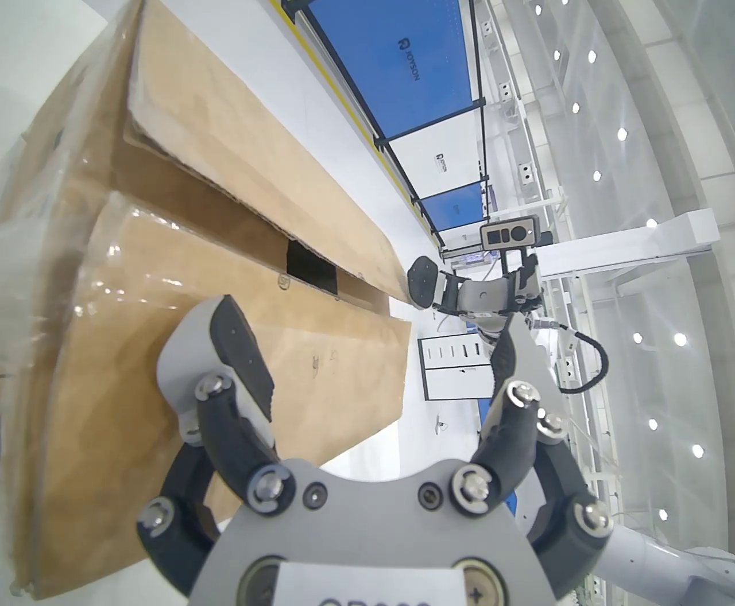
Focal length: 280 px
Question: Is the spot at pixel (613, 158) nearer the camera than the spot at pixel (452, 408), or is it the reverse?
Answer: The spot at pixel (452, 408).

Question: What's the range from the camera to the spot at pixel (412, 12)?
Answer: Approx. 5.5 ft.

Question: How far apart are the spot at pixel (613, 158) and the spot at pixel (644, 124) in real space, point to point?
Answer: Approx. 2.4 ft.

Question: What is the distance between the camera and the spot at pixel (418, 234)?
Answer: Approx. 12.9 ft.

